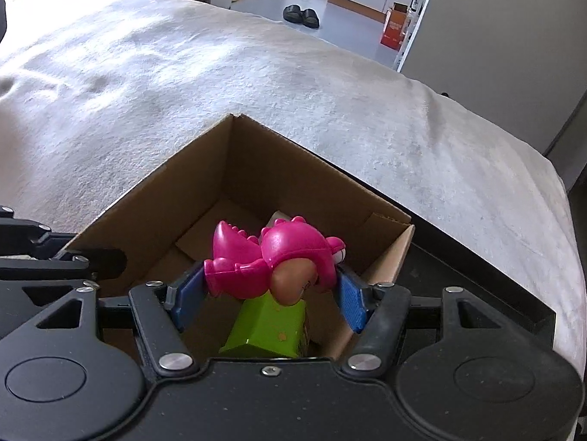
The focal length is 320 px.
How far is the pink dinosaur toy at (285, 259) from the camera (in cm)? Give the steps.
Physical size ≈ 5.0 cm
Edge pixels: (213, 250), (334, 266)
Size in the image = √((334 − 213)² + (266 − 250)²) = 122 px
Depth = focal length × physical size ÷ size in the image = 320 × 5.0 ÷ 122 = 13.1 cm
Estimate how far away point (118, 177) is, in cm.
29.8
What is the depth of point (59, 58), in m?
0.451
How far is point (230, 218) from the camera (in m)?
0.278
